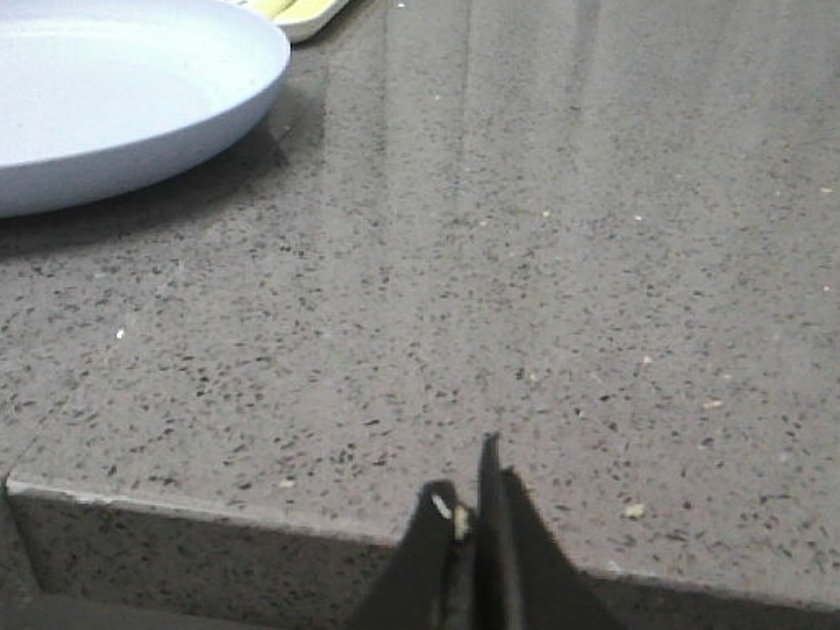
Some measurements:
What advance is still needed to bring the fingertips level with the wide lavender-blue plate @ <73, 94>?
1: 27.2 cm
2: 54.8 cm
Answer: 1
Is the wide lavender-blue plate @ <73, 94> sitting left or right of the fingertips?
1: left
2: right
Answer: 1
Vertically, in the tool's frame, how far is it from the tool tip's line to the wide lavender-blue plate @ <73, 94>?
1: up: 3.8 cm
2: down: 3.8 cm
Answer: 1
